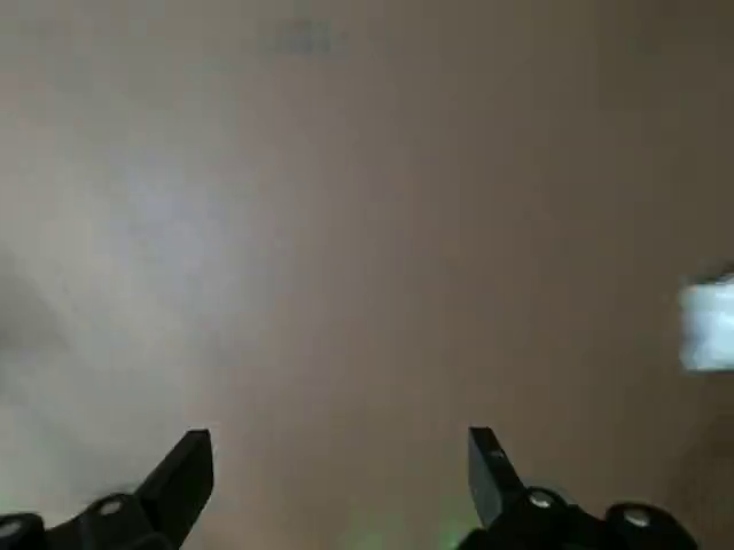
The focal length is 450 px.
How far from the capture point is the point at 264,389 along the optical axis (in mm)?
436

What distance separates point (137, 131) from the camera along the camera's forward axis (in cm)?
31.5

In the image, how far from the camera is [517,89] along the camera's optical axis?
0.27 meters

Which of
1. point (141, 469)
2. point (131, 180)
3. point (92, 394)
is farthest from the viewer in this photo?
point (141, 469)

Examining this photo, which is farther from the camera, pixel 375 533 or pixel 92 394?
pixel 375 533

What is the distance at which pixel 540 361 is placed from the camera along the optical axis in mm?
378

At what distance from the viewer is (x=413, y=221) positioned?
1.068ft

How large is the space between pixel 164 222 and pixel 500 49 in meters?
0.27

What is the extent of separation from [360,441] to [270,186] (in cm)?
28.1

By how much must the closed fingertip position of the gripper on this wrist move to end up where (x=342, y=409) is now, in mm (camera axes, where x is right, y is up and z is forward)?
(-17, -77, 283)

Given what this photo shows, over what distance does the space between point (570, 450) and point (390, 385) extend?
19.0 centimetres

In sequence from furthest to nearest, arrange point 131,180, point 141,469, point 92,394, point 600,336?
point 141,469
point 92,394
point 600,336
point 131,180

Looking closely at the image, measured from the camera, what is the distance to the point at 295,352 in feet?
1.33

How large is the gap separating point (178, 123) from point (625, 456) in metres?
0.49

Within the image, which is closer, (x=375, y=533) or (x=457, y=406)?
(x=457, y=406)

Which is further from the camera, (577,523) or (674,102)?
(674,102)

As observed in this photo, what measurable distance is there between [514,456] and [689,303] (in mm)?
218

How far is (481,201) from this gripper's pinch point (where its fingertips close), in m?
0.21

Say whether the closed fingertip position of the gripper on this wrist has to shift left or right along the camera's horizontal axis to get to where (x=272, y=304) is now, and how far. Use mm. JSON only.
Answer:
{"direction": "left", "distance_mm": 74}

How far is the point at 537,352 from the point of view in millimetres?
374

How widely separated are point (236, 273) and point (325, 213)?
0.317 ft

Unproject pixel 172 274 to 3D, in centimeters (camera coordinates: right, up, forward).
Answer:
(-16.7, 0.2, 37.8)

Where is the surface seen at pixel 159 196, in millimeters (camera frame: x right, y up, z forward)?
(-160, 62, 340)

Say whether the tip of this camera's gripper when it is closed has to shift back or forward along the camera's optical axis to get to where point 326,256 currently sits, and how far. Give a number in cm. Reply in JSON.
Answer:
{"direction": "forward", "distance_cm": 19.4}

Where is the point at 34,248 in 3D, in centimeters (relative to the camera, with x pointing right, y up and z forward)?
(-28.9, 2.5, 38.1)

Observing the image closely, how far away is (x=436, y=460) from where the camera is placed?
1.512 feet

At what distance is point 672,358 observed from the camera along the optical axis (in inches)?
14.16
